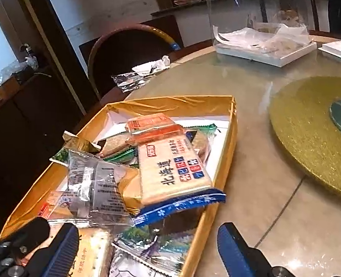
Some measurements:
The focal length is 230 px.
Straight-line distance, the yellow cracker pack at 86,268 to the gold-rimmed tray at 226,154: 18 centimeters.
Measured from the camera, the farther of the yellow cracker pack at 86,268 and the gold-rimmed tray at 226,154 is the gold-rimmed tray.
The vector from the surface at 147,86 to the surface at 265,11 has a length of 37 centimeters.
